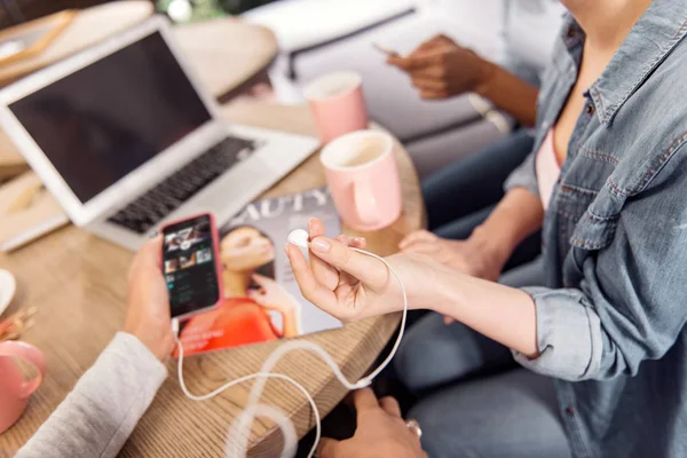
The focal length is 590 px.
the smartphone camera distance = 743 mm
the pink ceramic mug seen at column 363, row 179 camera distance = 702 mm
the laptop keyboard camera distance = 909 mm
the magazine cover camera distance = 730 mm
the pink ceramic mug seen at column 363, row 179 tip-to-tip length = 125 mm
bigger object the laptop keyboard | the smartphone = the laptop keyboard
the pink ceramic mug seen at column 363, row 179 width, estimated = 88 mm
